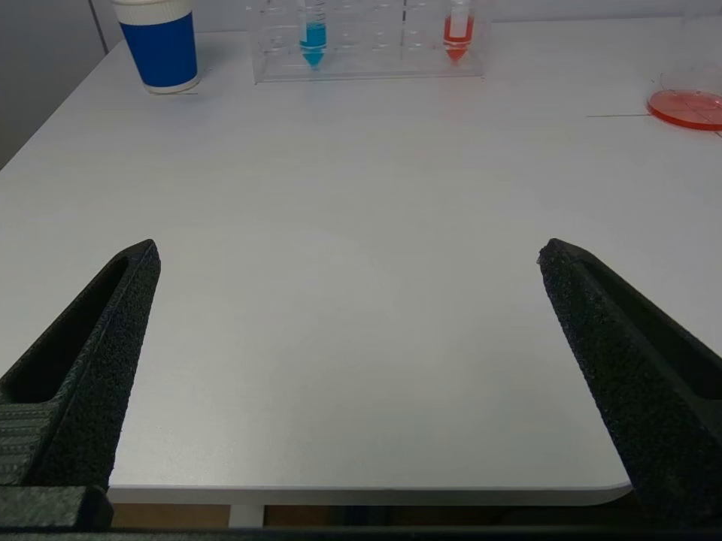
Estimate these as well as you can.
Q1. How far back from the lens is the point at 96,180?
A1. 36.5 cm.

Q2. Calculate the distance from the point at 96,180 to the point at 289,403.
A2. Estimated: 26.0 cm.

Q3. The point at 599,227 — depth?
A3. Roughly 33.3 cm.

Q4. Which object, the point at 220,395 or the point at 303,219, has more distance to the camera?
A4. I'd go with the point at 303,219.

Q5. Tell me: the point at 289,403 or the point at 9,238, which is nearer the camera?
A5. The point at 289,403 sits closer.

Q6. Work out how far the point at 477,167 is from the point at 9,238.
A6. Roughly 34.5 cm in a straight line.

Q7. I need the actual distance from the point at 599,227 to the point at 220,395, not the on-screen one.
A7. That's roughly 26.1 cm.

